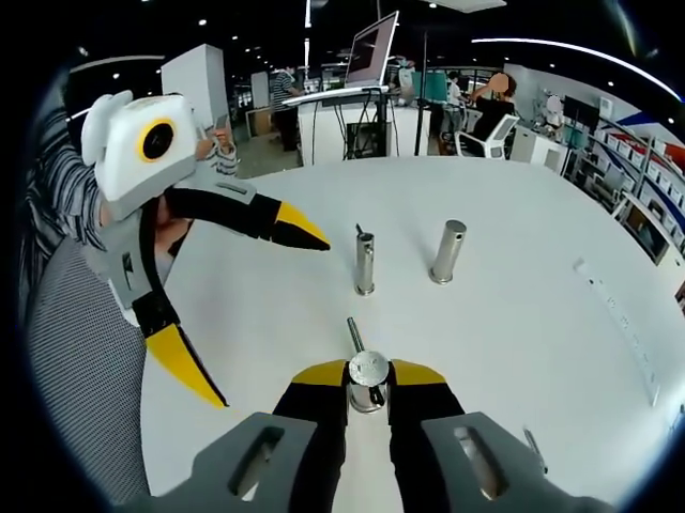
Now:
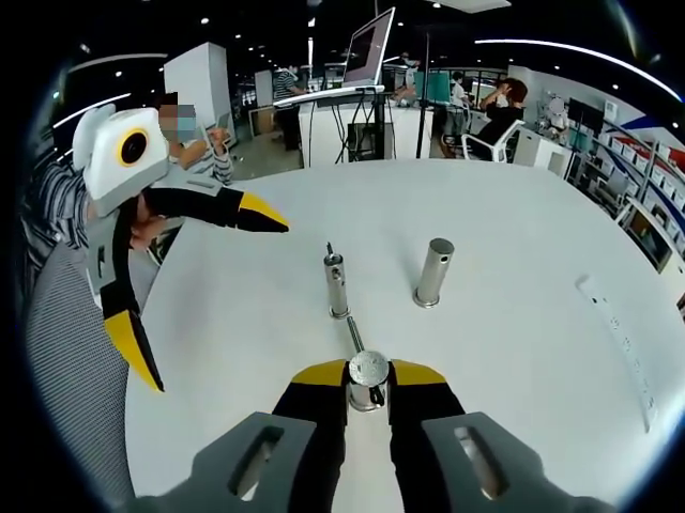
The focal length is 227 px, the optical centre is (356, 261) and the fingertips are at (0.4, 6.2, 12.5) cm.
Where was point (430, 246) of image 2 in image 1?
[446, 226]
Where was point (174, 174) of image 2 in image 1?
[202, 174]
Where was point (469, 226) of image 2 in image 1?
[473, 214]
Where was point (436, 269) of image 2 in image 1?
[451, 247]
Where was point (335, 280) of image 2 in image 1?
[367, 255]
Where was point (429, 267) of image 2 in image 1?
[445, 244]
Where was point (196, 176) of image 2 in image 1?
[226, 178]
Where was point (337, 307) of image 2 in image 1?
[364, 282]
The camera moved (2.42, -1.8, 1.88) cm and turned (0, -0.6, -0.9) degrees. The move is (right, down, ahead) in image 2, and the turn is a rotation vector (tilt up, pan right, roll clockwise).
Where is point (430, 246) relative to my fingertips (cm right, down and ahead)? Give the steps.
In image 1: (446, 226)
Lens distortion: too large to triangulate
Depth ≈ 16.3 cm
Right of the camera ≈ 5.6 cm
Down from the camera ≈ -1.1 cm
Offset = (right, down, depth) − fingertips = (5.6, -1.1, 16.3) − (0.4, 6.2, 12.5) = (5.2, -7.3, 3.8) cm
Would the fingertips close on that exact spot? no
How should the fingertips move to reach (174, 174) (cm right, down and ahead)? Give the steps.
In image 1: (202, 174)
Lens distortion: too large to triangulate
Depth ≈ 13.7 cm
Right of the camera ≈ -15.6 cm
Down from the camera ≈ -7.5 cm
Offset = (right, down, depth) − fingertips = (-15.6, -7.5, 13.7) − (0.4, 6.2, 12.5) = (-16.0, -13.7, 1.2) cm
Would the fingertips close on that exact spot? no
